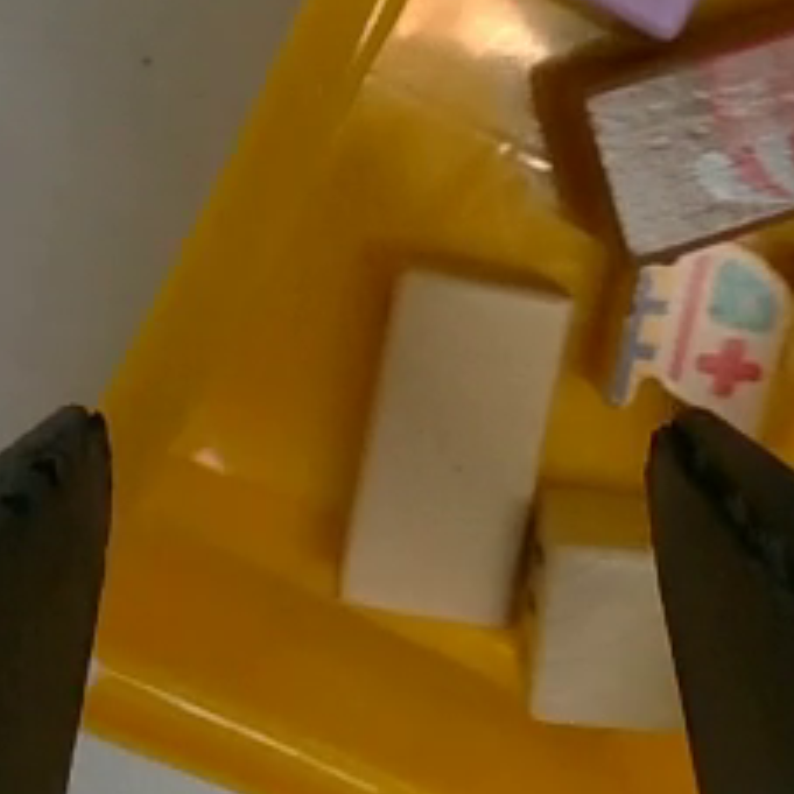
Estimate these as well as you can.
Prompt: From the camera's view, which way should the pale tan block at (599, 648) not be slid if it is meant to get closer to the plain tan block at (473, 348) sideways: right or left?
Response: right

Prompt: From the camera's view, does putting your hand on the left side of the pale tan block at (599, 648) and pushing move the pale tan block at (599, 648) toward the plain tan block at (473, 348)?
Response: no

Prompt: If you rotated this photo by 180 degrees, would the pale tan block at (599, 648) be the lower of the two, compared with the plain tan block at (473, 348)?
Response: no

